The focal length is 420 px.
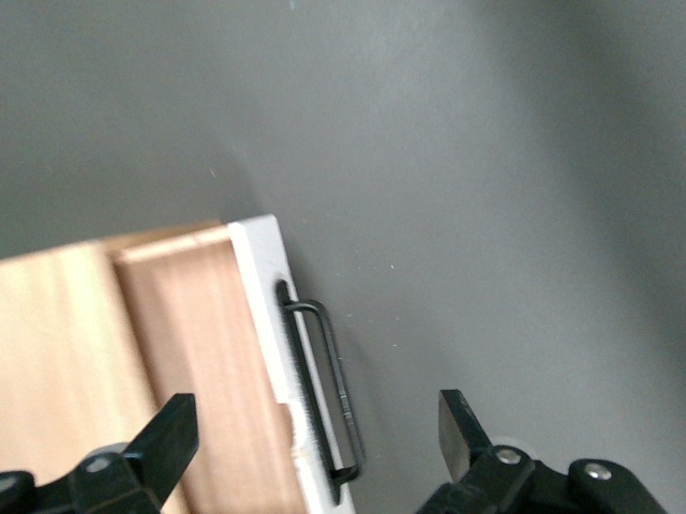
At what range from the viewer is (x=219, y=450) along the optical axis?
1.325 feet

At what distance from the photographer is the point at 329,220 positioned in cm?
47.7

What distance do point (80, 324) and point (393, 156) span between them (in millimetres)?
332

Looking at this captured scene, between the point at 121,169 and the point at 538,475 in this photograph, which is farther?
the point at 121,169

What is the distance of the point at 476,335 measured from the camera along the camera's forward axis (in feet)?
1.55

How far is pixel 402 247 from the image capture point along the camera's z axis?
46.9 cm

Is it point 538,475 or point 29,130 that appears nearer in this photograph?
point 538,475

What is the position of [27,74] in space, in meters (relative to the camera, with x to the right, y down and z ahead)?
(-0.392, -0.231, 0.507)

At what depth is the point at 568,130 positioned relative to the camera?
1.382ft

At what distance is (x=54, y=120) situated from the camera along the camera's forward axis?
512 mm

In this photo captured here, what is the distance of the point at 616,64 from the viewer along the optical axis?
405 millimetres

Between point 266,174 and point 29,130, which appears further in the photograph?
point 29,130

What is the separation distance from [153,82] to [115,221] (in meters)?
0.18

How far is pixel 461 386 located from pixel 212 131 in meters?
0.42

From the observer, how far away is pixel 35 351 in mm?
319

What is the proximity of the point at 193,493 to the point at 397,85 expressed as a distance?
470 mm

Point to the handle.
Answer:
[337, 396]

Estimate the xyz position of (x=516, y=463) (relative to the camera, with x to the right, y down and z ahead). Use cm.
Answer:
(4.2, 5.0, 10.2)
